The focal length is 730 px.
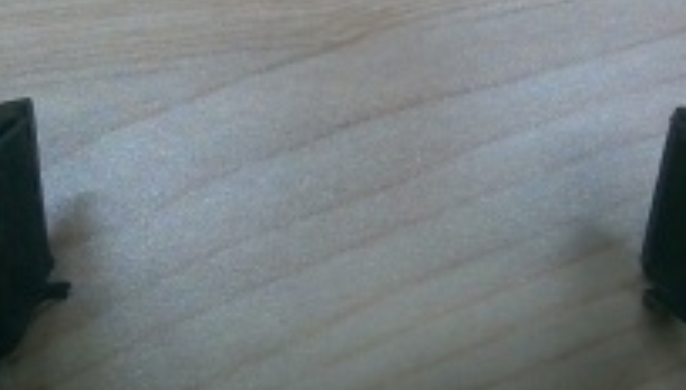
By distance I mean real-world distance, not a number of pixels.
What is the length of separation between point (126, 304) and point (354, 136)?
4.0cm

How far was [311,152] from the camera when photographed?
0.106 meters

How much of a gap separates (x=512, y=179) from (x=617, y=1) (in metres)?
0.038

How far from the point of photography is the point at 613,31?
118 millimetres

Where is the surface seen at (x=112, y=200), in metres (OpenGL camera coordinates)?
(-0.033, -0.001, -0.101)

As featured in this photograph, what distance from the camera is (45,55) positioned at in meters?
0.108

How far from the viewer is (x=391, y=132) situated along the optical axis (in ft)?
0.356

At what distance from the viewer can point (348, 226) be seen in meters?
0.103

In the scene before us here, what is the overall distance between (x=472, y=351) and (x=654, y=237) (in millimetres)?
28

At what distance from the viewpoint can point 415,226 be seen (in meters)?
0.104

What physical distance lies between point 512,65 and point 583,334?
4.1 cm

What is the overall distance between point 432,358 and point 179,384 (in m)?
0.032

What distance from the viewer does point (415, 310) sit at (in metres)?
0.100

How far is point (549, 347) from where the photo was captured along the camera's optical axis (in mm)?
100

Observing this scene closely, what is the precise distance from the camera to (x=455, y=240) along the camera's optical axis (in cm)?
10.4

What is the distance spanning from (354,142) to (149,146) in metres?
0.030

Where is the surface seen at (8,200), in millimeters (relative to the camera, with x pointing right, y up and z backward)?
(-36, -1, -75)

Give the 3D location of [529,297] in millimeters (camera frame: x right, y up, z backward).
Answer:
(25, -13, -102)
